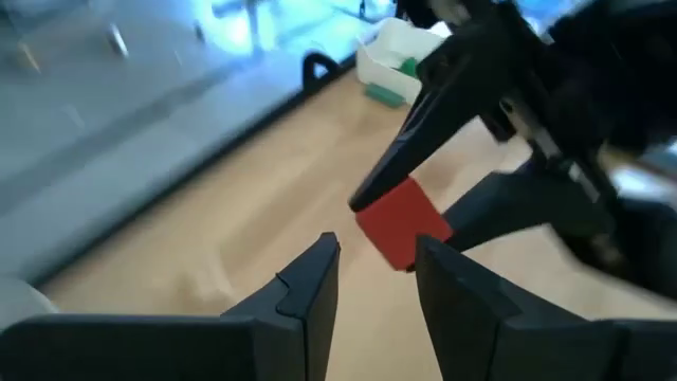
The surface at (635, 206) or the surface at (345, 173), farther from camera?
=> The surface at (345, 173) lies farther out.
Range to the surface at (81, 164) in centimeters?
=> That's 155.4 centimeters.
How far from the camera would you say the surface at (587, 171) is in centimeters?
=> Close to 14.4 centimeters.
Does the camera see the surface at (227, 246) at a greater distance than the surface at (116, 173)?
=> No.
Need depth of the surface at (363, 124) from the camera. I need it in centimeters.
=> It's about 61.2 centimeters away.
